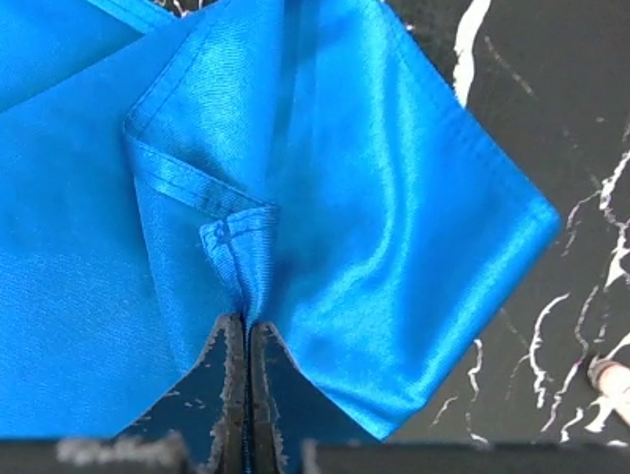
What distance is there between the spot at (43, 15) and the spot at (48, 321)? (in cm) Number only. 8.6
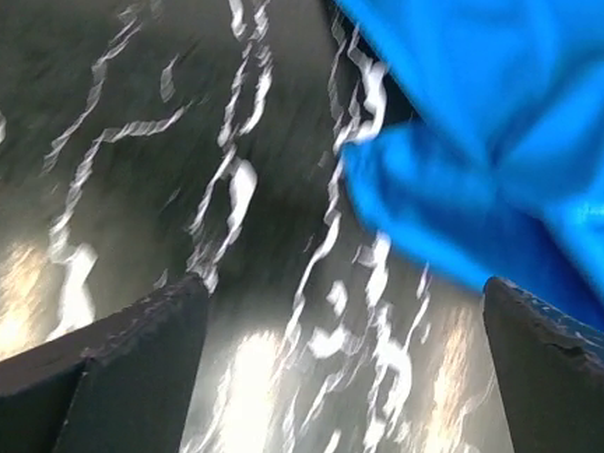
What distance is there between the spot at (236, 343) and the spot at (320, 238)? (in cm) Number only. 5.9
